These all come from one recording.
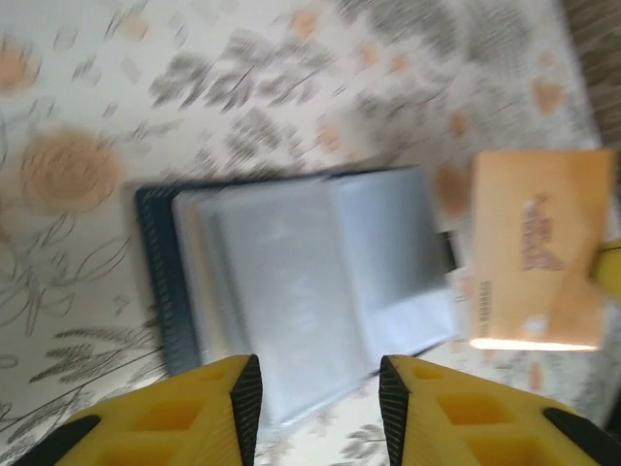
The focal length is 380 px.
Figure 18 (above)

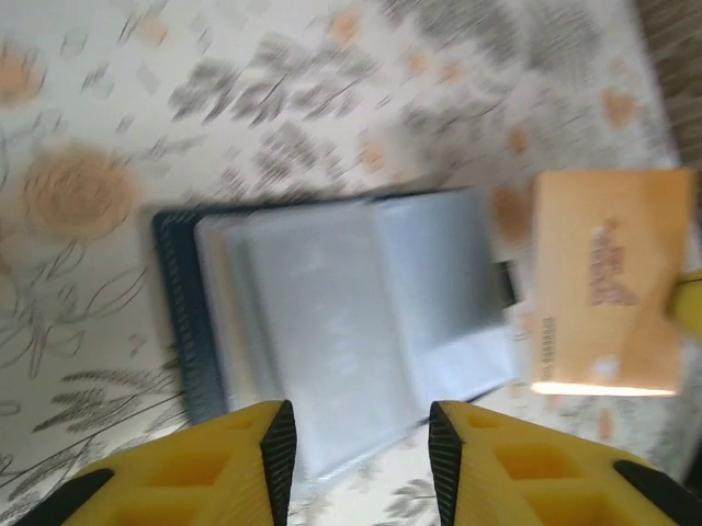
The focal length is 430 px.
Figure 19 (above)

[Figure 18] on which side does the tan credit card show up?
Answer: right
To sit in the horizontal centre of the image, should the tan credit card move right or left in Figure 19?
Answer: left
